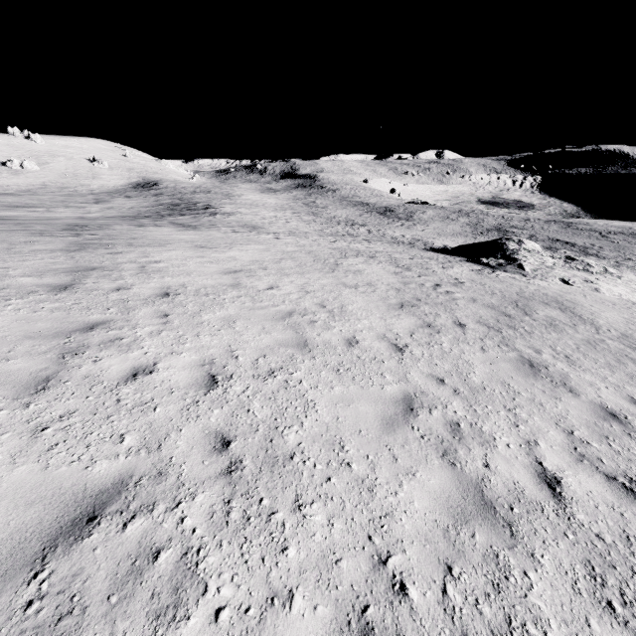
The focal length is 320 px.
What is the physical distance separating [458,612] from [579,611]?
1114mm

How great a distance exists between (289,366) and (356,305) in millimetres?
4518

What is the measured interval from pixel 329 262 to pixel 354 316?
7617 millimetres

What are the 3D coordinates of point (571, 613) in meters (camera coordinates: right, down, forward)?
(2.16, 2.51, 2.70)

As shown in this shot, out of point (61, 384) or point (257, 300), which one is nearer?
point (61, 384)

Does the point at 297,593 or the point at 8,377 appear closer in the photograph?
the point at 297,593

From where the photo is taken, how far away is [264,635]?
7.43 feet

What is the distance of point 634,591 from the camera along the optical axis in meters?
2.94

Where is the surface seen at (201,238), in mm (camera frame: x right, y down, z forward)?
(-6191, -4189, 16859)

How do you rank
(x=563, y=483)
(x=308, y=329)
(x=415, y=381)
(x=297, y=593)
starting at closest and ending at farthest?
(x=297, y=593)
(x=563, y=483)
(x=415, y=381)
(x=308, y=329)

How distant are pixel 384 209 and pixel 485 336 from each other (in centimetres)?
7170

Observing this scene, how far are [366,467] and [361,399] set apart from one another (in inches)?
54.5

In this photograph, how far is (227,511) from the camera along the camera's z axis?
307cm

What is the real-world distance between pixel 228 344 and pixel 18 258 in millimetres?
7400

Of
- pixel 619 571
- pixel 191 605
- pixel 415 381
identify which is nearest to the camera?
pixel 191 605

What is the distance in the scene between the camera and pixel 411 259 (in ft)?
72.4

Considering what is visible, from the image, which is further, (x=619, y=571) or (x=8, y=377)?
(x=8, y=377)

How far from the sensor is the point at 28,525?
269 cm

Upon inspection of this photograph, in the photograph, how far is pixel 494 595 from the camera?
8.99 ft

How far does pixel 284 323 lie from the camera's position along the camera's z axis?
7617 millimetres

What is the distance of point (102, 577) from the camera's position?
2.43m

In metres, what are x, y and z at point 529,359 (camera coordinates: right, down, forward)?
(5.14, 1.00, 7.75)

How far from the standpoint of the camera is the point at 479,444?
14.9 feet
